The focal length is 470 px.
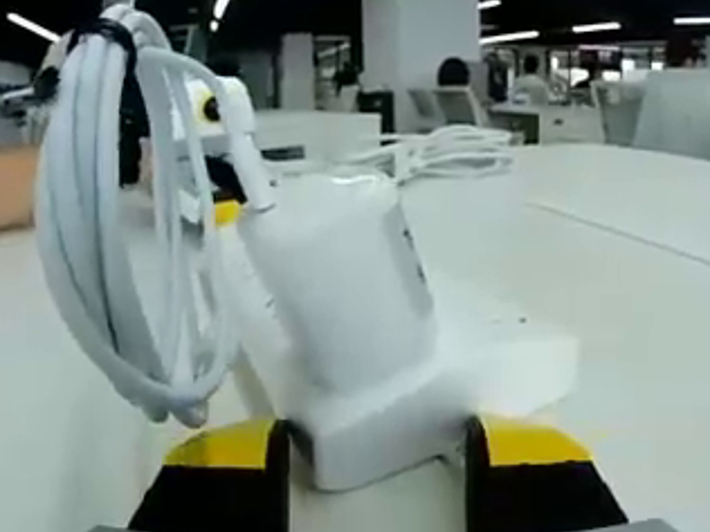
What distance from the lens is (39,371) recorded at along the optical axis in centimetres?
18.0

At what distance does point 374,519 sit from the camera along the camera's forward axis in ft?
0.376

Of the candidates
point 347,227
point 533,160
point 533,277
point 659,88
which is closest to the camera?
point 347,227

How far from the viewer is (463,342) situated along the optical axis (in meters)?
0.134

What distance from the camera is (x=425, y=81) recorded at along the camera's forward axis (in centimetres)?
462.9

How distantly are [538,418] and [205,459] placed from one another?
109mm

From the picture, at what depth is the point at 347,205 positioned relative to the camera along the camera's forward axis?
0.106m

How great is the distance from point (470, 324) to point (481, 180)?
1.419ft

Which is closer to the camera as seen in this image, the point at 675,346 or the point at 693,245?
the point at 675,346

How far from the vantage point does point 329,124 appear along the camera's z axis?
2.394 meters

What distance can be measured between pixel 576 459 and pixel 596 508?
0.017 m

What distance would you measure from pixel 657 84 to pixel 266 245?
125.1 cm

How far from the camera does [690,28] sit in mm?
4201

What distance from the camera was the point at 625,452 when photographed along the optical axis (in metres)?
0.124

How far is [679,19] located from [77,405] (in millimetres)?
6527

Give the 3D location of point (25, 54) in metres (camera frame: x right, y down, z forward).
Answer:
(-4.584, -2.748, 4.927)

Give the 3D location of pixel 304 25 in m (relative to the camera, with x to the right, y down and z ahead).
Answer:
(-0.649, -2.932, 5.308)

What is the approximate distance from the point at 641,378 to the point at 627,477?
0.189ft

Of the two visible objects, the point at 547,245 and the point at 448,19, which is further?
the point at 448,19

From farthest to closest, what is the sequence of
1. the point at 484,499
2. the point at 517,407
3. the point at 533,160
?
the point at 533,160 → the point at 517,407 → the point at 484,499

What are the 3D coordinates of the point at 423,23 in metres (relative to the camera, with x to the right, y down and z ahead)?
(0.697, -2.504, 4.450)

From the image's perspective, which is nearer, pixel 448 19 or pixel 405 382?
pixel 405 382

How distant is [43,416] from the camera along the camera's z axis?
0.151 meters
